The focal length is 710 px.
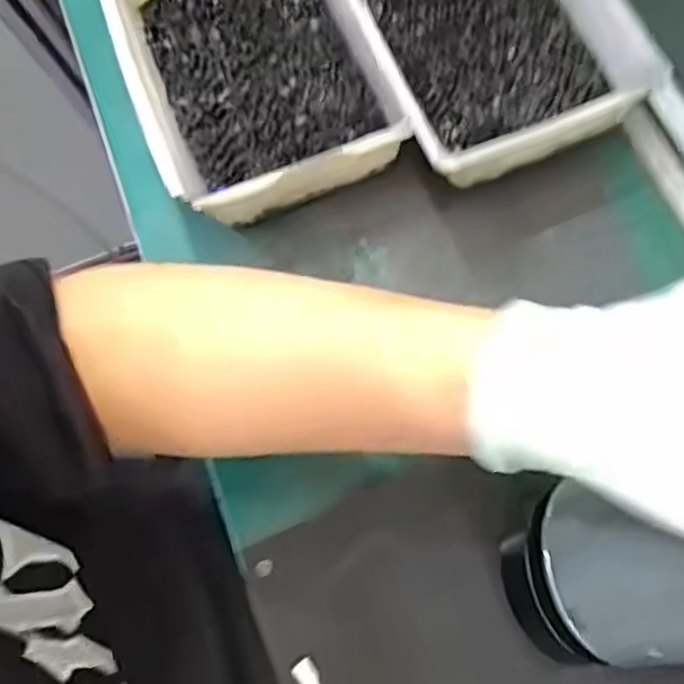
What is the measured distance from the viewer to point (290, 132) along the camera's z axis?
0.427 metres

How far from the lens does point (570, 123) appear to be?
14.20 inches

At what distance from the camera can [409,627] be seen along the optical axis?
1.154 ft

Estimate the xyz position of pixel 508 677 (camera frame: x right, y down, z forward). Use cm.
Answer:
(8.1, 16.0, 33.2)

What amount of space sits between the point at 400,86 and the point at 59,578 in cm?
29.5

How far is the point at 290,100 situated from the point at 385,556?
0.273 m

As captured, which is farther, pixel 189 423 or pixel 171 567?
pixel 171 567

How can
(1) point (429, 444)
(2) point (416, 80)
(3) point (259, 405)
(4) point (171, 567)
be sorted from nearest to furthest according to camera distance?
(1) point (429, 444)
(3) point (259, 405)
(4) point (171, 567)
(2) point (416, 80)

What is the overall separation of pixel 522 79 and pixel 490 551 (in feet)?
0.895

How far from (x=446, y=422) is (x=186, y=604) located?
20.0 centimetres

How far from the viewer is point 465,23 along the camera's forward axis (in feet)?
1.413

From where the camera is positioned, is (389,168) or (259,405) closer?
(259,405)

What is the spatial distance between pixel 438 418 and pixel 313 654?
0.637 feet

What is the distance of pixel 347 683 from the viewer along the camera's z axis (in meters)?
0.346

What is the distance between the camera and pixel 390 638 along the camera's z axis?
0.351 m

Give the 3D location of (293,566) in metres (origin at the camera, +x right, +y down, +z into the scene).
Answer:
(-0.022, 0.113, 0.368)

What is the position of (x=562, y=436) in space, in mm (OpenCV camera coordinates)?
(62, 26, 191)

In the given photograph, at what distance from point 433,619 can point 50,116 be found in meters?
0.682

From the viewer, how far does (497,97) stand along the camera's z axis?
411 mm

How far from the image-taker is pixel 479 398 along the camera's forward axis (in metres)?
0.200

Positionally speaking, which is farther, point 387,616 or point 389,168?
point 389,168

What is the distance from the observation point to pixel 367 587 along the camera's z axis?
14.23 inches

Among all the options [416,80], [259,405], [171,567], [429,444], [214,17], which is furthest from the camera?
[214,17]
